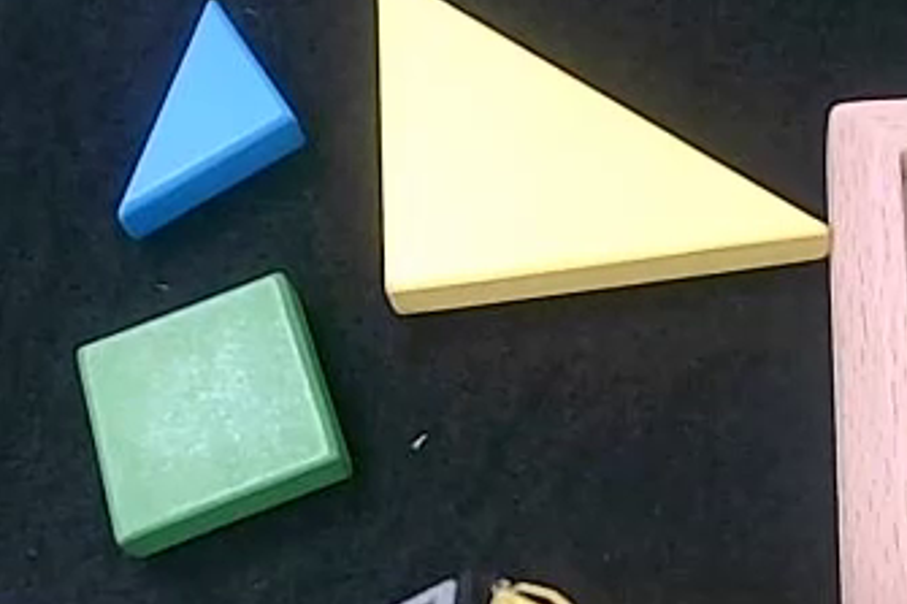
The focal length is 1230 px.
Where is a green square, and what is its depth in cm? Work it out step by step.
Location: (212, 415)
Edges: (99, 456), (320, 373)
Size in the image = √((320 − 99)² + (456 − 373)²) = 236 px
Actual size ≈ 3.5 cm
Depth = focal length × actual size ÷ size in the image = 1230 × 3.5 ÷ 236 = 18.2 cm
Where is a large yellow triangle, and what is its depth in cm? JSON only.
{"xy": [523, 185], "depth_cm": 19.7}
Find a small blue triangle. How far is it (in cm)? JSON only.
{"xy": [223, 125], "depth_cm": 20.7}
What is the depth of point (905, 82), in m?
0.20
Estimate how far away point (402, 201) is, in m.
0.20
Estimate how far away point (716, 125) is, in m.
0.20
